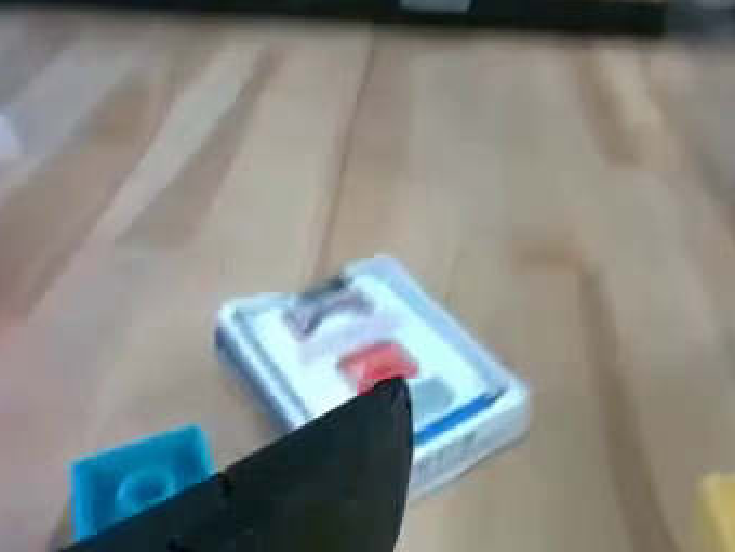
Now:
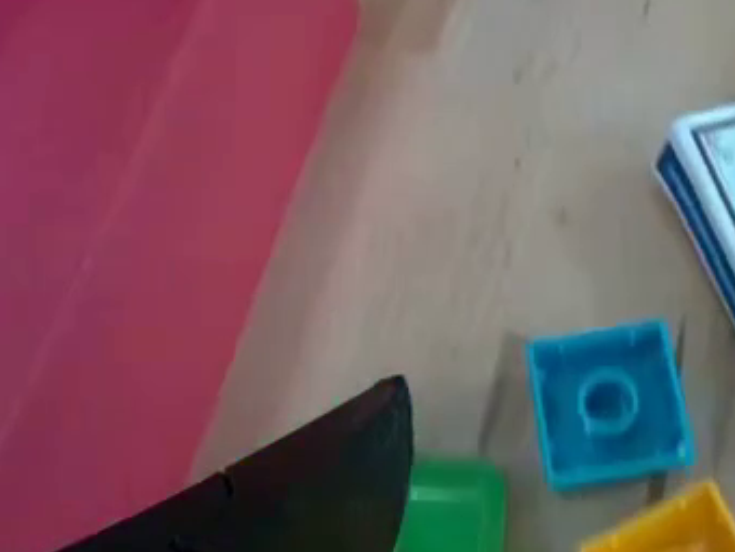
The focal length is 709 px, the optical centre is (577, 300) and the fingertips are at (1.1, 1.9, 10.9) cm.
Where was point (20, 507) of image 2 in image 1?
out of view
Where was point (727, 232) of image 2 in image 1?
[259, 371]
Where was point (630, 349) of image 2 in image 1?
[169, 453]
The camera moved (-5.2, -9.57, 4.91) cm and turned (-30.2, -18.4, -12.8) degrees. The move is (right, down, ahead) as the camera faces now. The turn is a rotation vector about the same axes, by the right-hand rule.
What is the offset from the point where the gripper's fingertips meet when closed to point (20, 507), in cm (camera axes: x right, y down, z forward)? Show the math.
Match in image 1: out of view, so can't triangulate
Depth by eye ≈ 12.0 cm
Right of the camera ≈ -9.6 cm
Down from the camera ≈ 3.6 cm
From the fingertips = (right, down, depth) − fingertips = (-9.6, 3.6, 12.0) − (1.1, 1.9, 10.9) = (-10.7, 1.7, 1.1) cm
Between the fingers? no
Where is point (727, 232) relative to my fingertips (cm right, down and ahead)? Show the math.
Match in image 1: (259, 371)
Lens distortion: small
Corrected for the turn = (259, 371) rotated by (30.2, 18.4, 12.8) degrees = (524, -63)
Disparity in y = -63 − 232 = -295 px
Pixels from centre = -63 − 300 = -363 px
Depth = (focal length × move down − pixels from centre × move ahead) ÷ disparity = (709 × (-9.57) − (-363) × 4.91) ÷ (-295) = (-6785.13 − (-1782.33)) ÷ (-295) = -5002.8 ÷ (-295) = 17.0 cm
Right of the camera = (x − centre x) × depth ÷ focal length = (727 − 577) × 17.0 ÷ 709 = 3.6 cm
Down from the camera = (y − centre y) × depth ÷ focal length = (232 − 300) × 17.0 ÷ 709 = -1.6 cm
From the fingertips = (right, down, depth) − fingertips = (3.6, -1.6, 17.0) − (1.1, 1.9, 10.9) = (2.5, -3.5, 6.1) cm
Between the fingers? no
